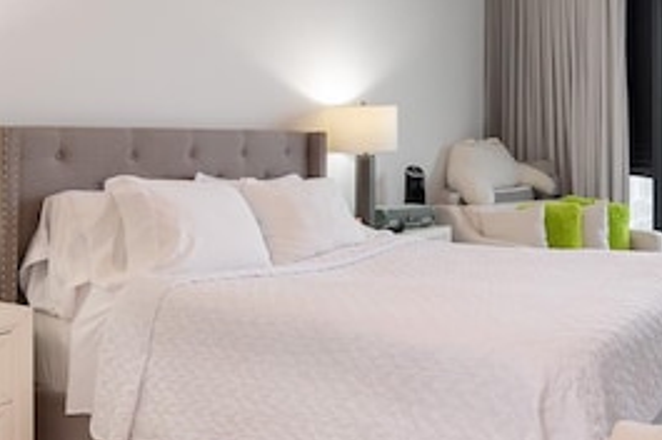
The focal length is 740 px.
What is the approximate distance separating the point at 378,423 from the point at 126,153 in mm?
1783

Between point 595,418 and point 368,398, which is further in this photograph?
point 368,398

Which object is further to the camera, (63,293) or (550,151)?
(550,151)

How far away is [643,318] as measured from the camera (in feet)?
6.24

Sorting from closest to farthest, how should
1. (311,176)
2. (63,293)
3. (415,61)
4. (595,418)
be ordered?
(595,418) < (63,293) < (311,176) < (415,61)

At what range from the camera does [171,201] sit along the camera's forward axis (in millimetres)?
2690

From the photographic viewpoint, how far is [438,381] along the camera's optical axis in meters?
1.72

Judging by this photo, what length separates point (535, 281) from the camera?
2411 mm

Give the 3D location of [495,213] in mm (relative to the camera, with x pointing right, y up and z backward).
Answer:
(991, 39, -4316)

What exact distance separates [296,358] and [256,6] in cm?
225

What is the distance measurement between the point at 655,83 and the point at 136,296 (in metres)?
3.94

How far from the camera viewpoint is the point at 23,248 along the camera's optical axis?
9.24 feet

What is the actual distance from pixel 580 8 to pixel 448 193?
5.81ft

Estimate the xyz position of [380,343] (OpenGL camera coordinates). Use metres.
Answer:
(0.13, -0.30, -1.85)

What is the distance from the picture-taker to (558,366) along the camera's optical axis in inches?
61.8

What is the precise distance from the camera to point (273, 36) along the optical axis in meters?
3.84

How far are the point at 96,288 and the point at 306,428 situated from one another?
39.3 inches

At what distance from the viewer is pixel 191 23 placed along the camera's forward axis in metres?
3.46

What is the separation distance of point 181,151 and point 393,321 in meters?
1.70

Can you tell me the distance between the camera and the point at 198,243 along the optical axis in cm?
263

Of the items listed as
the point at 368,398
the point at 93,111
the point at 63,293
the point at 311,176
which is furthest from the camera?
the point at 311,176

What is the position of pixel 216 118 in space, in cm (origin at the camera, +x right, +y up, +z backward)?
(-51, 49, -362)

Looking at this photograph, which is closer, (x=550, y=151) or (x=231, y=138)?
(x=231, y=138)
